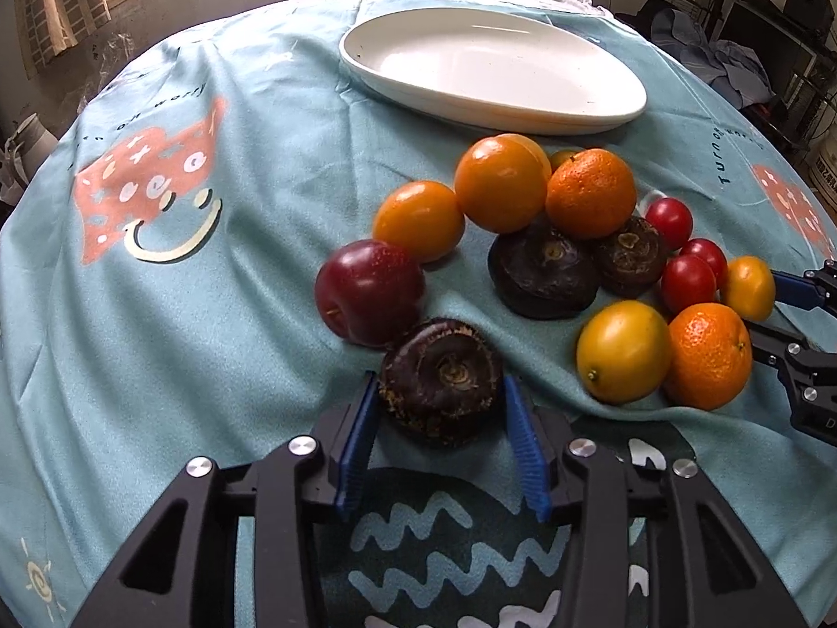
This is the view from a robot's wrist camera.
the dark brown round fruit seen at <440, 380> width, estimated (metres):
0.040
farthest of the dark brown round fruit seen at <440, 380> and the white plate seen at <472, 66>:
white plate
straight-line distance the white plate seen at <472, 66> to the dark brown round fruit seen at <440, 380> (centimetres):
26.8
